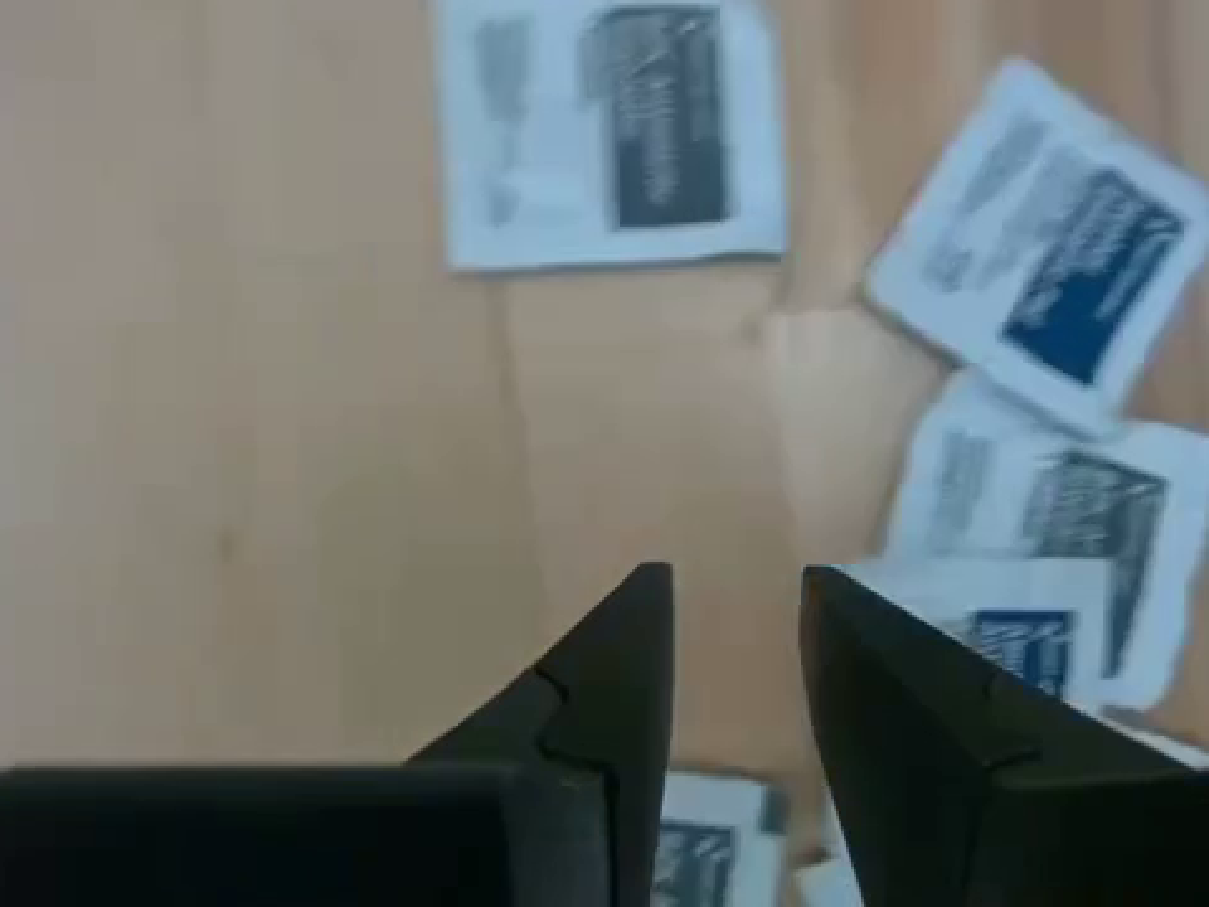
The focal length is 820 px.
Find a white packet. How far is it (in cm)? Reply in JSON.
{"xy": [605, 96], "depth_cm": 13.4}
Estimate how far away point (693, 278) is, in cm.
13.6
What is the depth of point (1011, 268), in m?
0.14
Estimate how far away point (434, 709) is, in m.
0.13
